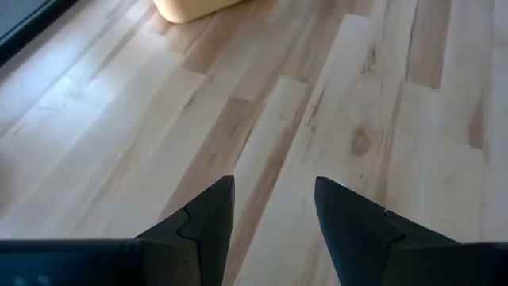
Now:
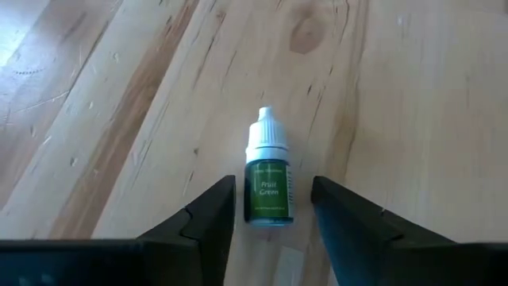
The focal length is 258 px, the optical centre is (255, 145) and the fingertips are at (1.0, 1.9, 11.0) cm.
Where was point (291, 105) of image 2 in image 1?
[351, 184]
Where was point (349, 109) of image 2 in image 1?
[382, 189]
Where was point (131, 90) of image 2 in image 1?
[268, 165]
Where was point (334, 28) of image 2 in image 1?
[375, 143]
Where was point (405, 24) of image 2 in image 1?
[413, 145]
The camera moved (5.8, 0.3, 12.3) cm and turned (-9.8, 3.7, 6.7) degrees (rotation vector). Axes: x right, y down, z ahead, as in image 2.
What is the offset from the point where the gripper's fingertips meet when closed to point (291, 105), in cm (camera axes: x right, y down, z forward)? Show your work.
Match in image 1: (351, 184)
Lens distortion: small
With the camera's turn undone = (351, 184) rotated by (9.8, -3.7, -6.7) degrees = (333, 129)
Parallax in x = 333 − 291 = 42 px
Pixels from centre = 333 − 255 = 78 px
Depth = (focal length × move right − pixels from centre × move ahead) ÷ parallax = (258 × 5.8 − 78 × 12.3) ÷ 42 = (1496.4 − 959.4) ÷ 42 = 537 ÷ 42 = 12.8 cm
Right of the camera = (x − centre x) × depth ÷ focal length = (291 − 255) × 12.8 ÷ 258 = 1.8 cm
Down from the camera = (y − centre y) × depth ÷ focal length = (105 − 145) × 12.8 ÷ 258 = -2.0 cm
Offset = (right, down, depth) − fingertips = (1.8, -2.0, 12.8) − (1.0, 1.9, 11.0) = (0.8, -3.9, 1.8) cm
Would closing now pinch that exact spot? no
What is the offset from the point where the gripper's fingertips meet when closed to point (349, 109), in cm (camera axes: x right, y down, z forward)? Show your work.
Match in image 1: (382, 189)
Lens distortion: small
With the camera's turn undone = (382, 189) rotated by (9.8, -3.7, -6.7) degrees = (362, 130)
Parallax in y = 130 − 109 = 21 px
Pixels from centre = 130 − 145 = -15 px
Depth = (focal length × move down − pixels from centre × move ahead) ÷ parallax = (258 × 0.3 − (-15) × 12.3) ÷ 21 = (77.4 − (-184.5)) ÷ 21 = 261.9 ÷ 21 = 12.5 cm
Right of the camera = (x − centre x) × depth ÷ focal length = (349 − 255) × 12.5 ÷ 258 = 4.6 cm
Down from the camera = (y − centre y) × depth ÷ focal length = (109 − 145) × 12.5 ÷ 258 = -1.7 cm
Offset = (right, down, depth) − fingertips = (4.6, -1.7, 12.5) − (1.0, 1.9, 11.0) = (3.6, -3.6, 1.5) cm
Would closing now pinch that exact spot? no
